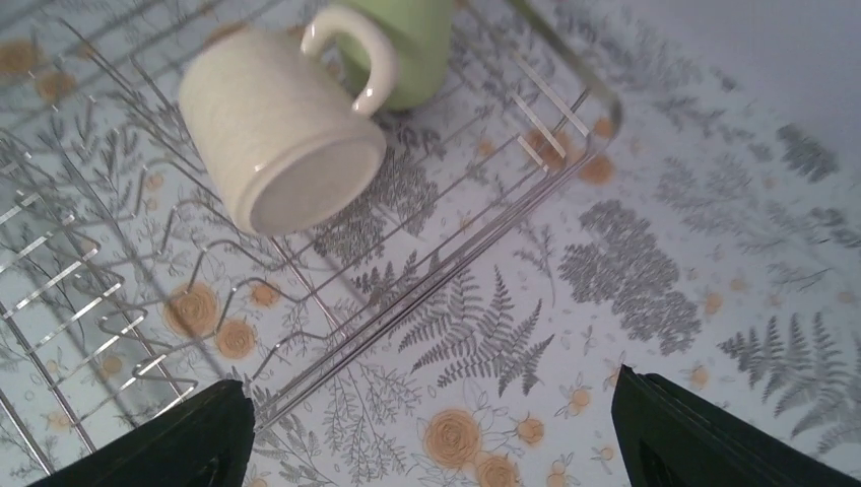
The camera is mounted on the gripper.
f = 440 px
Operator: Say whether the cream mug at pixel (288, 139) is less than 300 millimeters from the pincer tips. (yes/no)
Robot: Yes.
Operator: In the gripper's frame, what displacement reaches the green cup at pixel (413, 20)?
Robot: Left by 19 millimeters, up by 83 millimeters and forward by 213 millimeters.
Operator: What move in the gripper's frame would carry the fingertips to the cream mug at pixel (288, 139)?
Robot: Left by 77 millimeters, up by 27 millimeters and forward by 144 millimeters.
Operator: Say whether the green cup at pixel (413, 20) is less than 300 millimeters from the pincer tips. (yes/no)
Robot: Yes.
